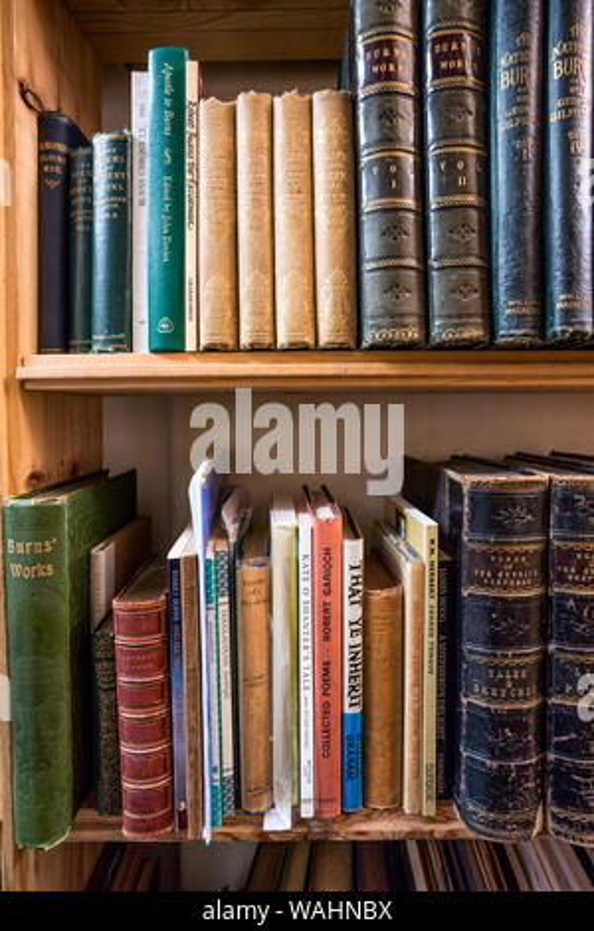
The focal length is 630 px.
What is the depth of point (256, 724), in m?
0.467
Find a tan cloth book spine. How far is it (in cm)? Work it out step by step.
Pixel: (335, 220)
Edges: (331, 92), (337, 347)
Span in the image = sqrt((337 - 331)^2 + (347 - 92)^2) = 255 px
Real span: about 17.6 cm
Depth = focal length * real span / span in the image = 630 * 17.6 / 255 = 43.5 cm
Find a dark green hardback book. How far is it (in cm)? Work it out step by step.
Pixel: (169, 199)
Edges: (165, 349), (169, 48)
Span in the image = sqrt((169 - 165)^2 + (349 - 48)^2) = 301 px
Real span: about 21.0 cm
Depth = focal length * real span / span in the image = 630 * 21.0 / 301 = 44.0 cm
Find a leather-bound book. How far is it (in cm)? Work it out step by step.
Pixel: (495, 638)
Edges: (484, 464), (507, 840)
Span in the image = sqrt((507 - 484)^2 + (840 - 464)^2) = 377 px
Real span: about 26.5 cm
Depth = focal length * real span / span in the image = 630 * 26.5 / 377 = 44.3 cm
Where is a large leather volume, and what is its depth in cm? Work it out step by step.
Pixel: (145, 704)
Edges: (143, 571), (147, 838)
Span in the image = sqrt((147 - 143)^2 + (838 - 571)^2) = 267 px
Real span: about 19.2 cm
Depth = focal length * real span / span in the image = 630 * 19.2 / 267 = 45.3 cm
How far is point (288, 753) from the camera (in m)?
0.471
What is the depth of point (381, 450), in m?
0.644
